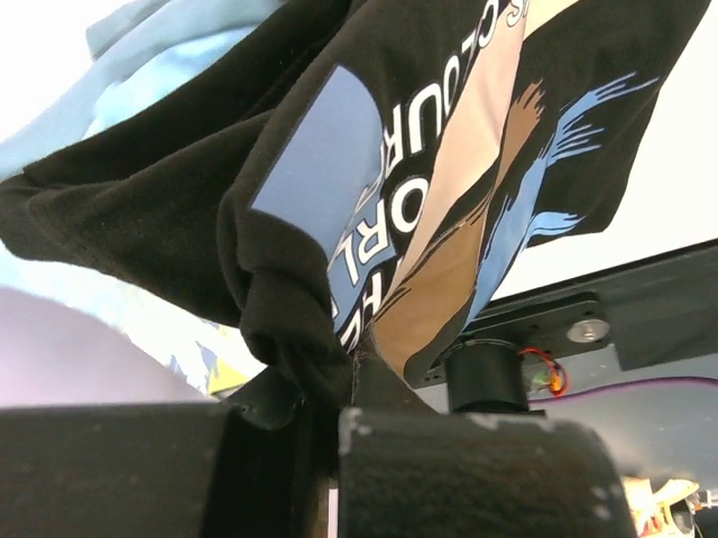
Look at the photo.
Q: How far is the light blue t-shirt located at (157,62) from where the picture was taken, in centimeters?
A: The light blue t-shirt located at (157,62) is at a depth of 19.7cm.
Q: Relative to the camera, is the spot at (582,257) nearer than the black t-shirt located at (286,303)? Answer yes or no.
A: No
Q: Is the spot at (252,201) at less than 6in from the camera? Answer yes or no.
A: Yes
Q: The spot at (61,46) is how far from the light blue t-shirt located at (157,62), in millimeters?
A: As the crow flies, the light blue t-shirt located at (157,62) to the spot at (61,46) is 70mm.
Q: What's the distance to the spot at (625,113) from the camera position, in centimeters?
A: Relative to the camera, the spot at (625,113) sits at a depth of 21.5cm.
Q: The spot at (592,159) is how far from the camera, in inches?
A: The z-distance from the camera to the spot at (592,159) is 9.2in.
